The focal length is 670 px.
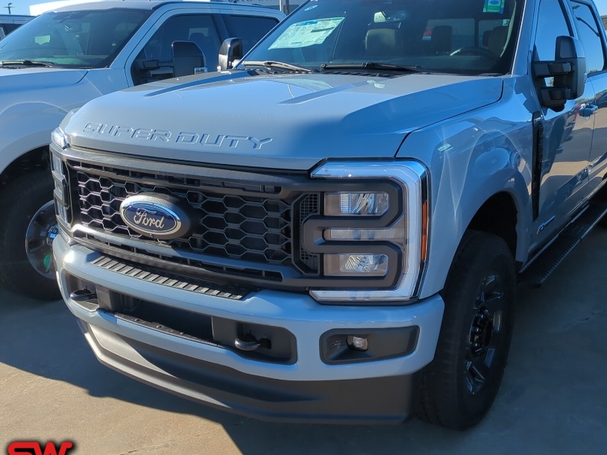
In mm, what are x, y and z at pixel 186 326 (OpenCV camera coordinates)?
(-415, 352, 2403)

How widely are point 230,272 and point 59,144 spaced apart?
3.64 ft

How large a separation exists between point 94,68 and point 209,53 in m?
1.41

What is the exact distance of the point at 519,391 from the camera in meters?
3.17

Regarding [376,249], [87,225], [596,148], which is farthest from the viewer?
[596,148]

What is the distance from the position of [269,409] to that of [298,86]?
134cm

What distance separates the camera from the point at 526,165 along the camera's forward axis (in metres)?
3.01

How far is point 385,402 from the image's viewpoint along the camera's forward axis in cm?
230

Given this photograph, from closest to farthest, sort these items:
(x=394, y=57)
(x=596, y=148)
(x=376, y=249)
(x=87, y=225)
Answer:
(x=376, y=249) < (x=87, y=225) < (x=394, y=57) < (x=596, y=148)

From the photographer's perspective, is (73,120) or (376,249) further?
(73,120)

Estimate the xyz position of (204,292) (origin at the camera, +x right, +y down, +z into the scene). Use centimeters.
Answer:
(-34, 22, 233)

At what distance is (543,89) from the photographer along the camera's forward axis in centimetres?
323

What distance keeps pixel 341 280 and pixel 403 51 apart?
176 cm

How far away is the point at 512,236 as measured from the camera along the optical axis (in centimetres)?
310

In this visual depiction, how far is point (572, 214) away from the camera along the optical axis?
4.40 metres

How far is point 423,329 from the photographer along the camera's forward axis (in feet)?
7.24

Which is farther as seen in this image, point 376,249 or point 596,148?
point 596,148

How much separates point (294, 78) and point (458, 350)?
1.49 metres

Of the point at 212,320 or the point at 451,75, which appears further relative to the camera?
the point at 451,75

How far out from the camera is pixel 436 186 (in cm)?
220

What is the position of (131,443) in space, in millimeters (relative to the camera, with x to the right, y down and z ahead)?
(-727, 915, 2879)

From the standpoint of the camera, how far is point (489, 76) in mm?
3104

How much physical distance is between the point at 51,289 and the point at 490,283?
2895 mm
